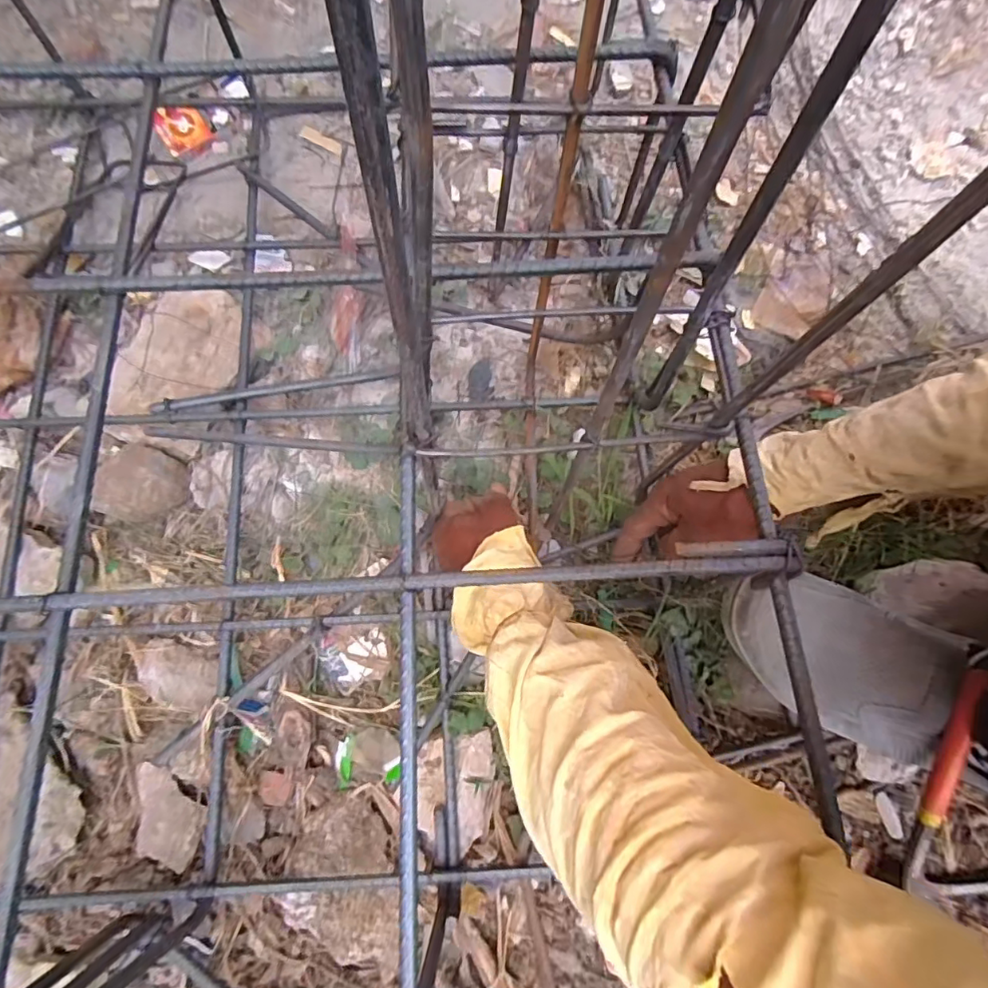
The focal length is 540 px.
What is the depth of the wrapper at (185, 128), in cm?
61.1
